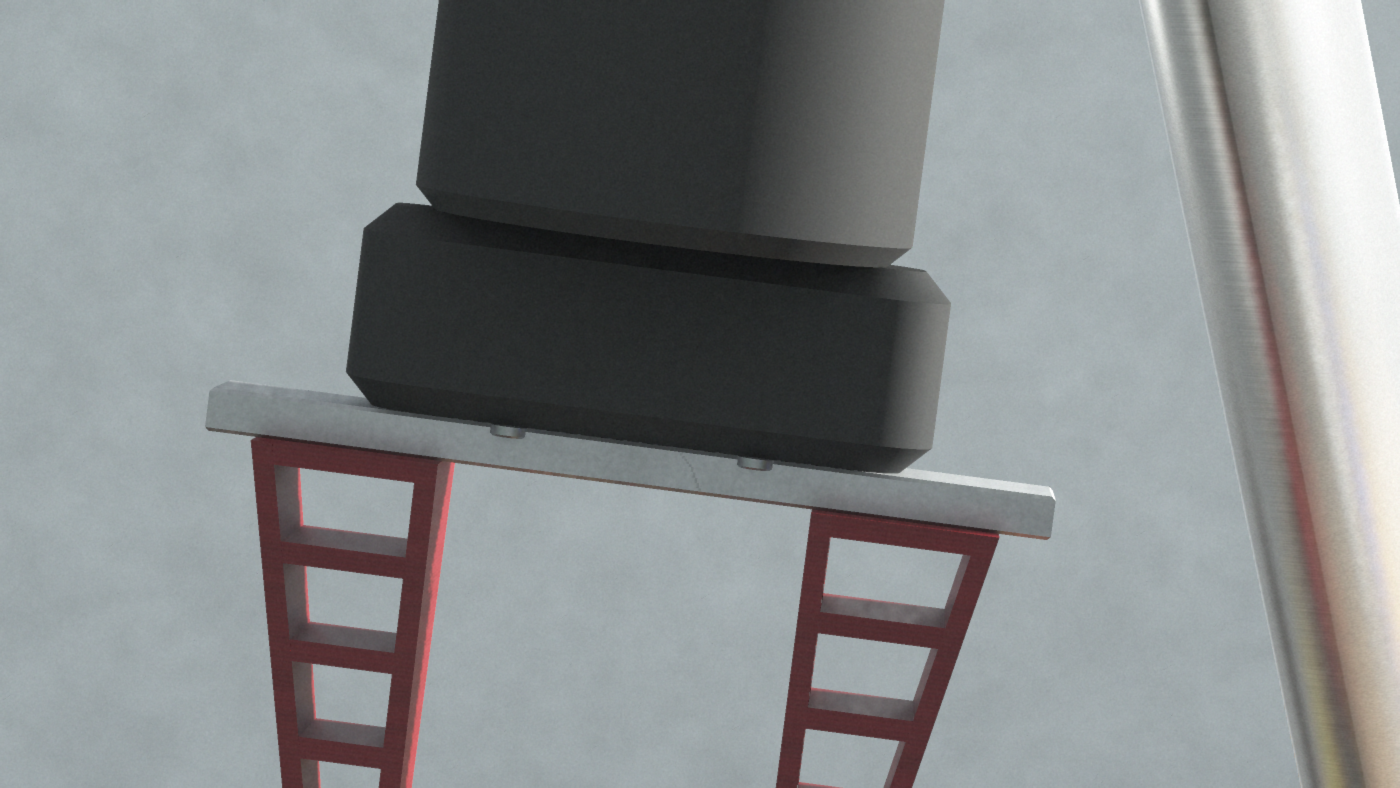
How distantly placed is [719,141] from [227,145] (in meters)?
2.81

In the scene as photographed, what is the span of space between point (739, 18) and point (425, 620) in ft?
0.32

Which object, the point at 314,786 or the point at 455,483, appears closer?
the point at 314,786

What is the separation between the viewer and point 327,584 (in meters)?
3.63

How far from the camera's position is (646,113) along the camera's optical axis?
0.73 meters

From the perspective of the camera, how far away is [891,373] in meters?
0.76

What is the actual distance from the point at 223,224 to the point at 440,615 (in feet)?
0.98

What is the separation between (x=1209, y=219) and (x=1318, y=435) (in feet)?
0.17

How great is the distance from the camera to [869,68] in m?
0.74

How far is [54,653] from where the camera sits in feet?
12.06

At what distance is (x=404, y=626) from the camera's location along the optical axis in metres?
0.76

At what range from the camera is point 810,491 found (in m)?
0.76

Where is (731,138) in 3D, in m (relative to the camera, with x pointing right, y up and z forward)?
(0.004, 0.034, 0.735)

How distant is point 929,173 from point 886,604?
106.67 inches

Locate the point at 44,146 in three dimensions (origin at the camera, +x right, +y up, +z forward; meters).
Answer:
(-0.416, 0.157, 3.543)

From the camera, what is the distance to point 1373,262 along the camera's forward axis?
114.4cm

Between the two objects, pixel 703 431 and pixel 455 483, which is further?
pixel 455 483

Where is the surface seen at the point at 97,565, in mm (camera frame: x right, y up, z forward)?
(-394, -112, 3648)

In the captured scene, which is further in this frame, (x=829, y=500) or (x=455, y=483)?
(x=455, y=483)

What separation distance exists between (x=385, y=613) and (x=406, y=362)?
2886 mm

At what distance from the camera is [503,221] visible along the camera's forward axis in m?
0.75
